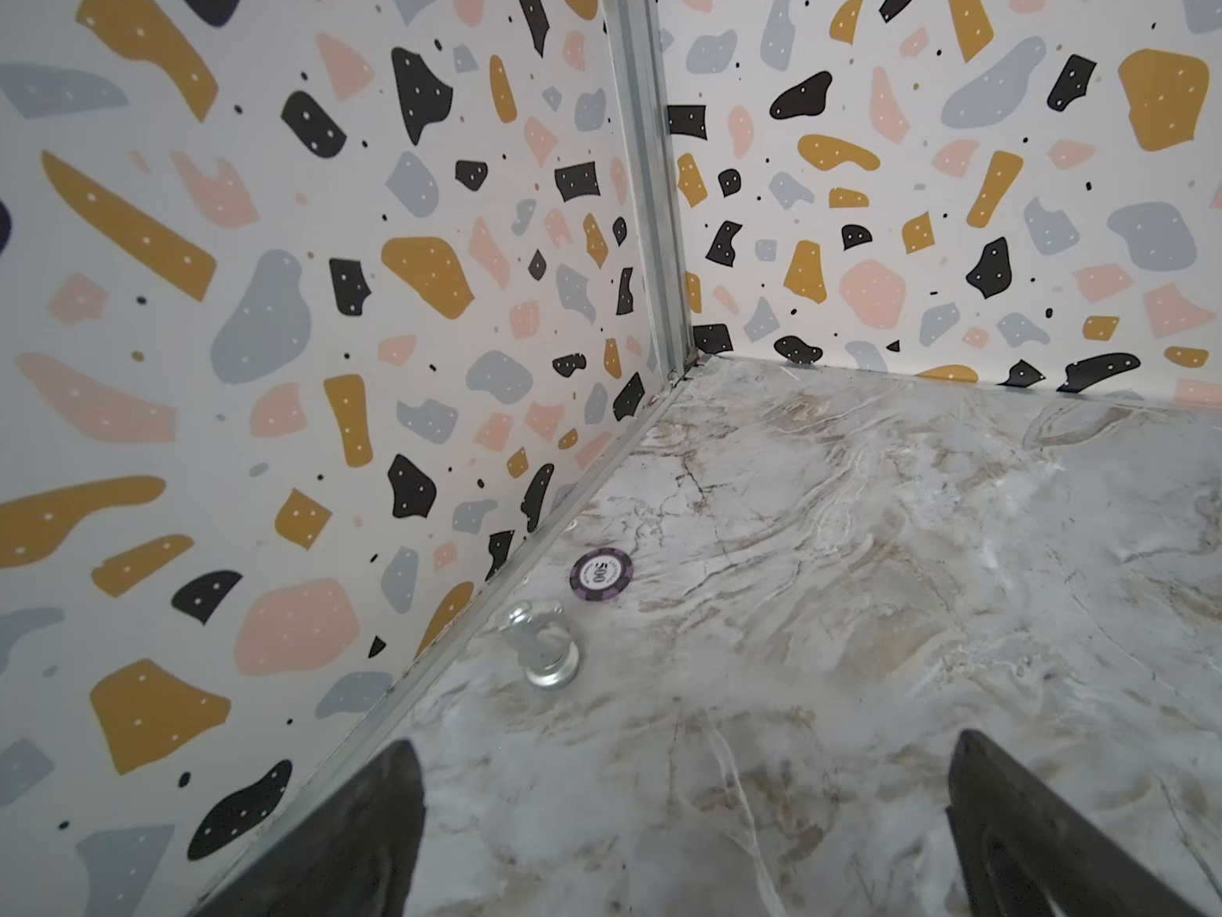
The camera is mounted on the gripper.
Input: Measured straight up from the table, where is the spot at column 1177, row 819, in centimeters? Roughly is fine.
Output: 0 cm.
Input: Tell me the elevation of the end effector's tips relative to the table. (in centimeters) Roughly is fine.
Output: 15 cm.
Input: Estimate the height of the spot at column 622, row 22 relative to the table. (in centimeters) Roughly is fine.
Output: 26 cm.
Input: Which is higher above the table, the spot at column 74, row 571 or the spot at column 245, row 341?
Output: The spot at column 245, row 341.
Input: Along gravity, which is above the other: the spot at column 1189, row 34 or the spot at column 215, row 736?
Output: The spot at column 1189, row 34.
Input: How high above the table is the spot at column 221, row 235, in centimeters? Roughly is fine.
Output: 21 cm.
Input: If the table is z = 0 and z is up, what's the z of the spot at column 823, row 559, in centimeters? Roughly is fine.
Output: 0 cm.
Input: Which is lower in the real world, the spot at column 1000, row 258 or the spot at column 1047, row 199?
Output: The spot at column 1000, row 258.
